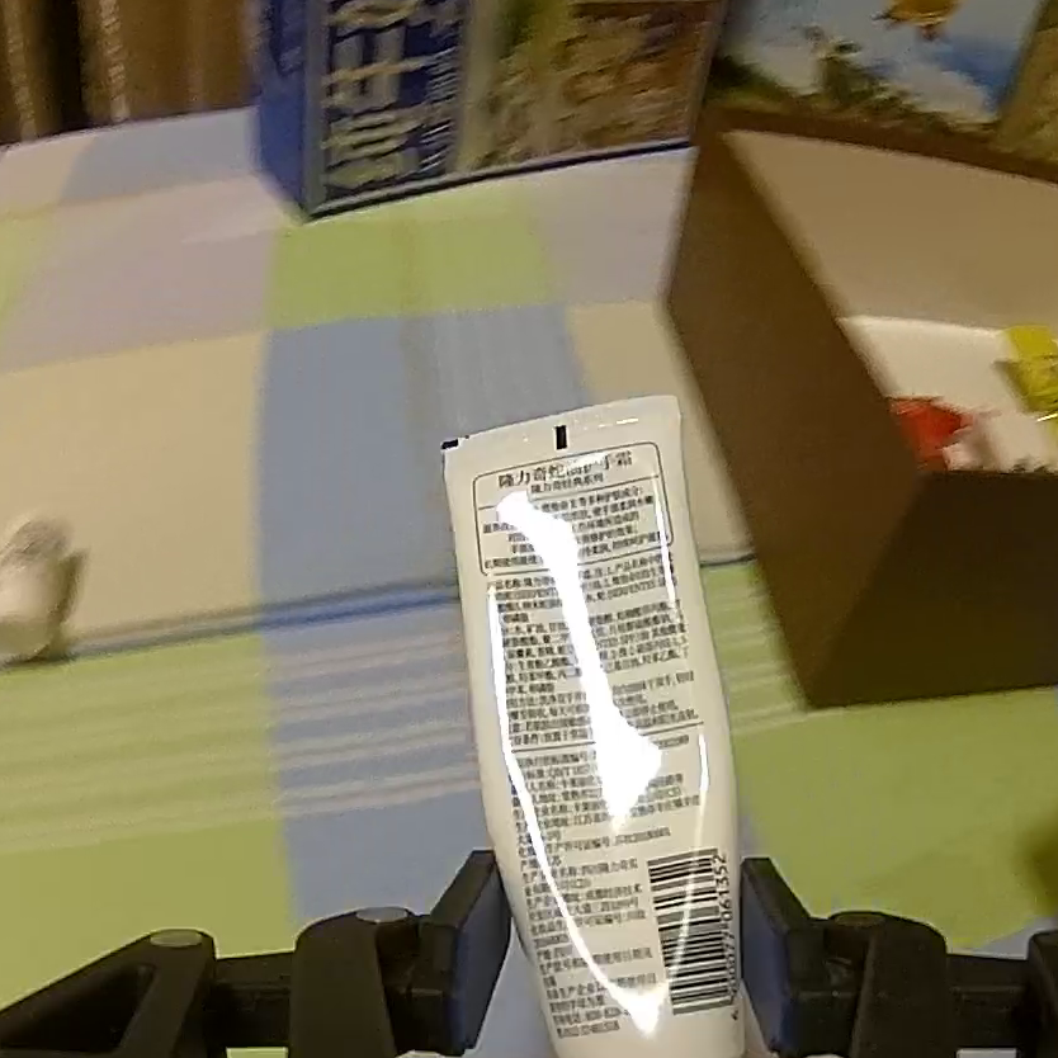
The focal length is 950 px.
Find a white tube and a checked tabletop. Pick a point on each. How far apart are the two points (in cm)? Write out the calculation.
White tube: pixel (586, 705), depth ~ 15.2 cm
Checked tabletop: pixel (168, 858), depth ~ 26.2 cm
Gap across the image ~ 14.5 cm
Depth gap = 26.2 - 15.2 = 11.0 cm
Distance = sqrt(gap across the image**2 + depth gap**2) = sqrt(14.5**2 + 11.0**2) = 18.2 cm
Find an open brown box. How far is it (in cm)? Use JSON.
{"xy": [903, 553], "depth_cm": 26.8}
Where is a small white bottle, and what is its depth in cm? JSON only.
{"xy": [34, 591], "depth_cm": 28.2}
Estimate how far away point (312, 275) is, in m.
0.442
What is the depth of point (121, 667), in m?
0.297
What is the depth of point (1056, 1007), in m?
0.079
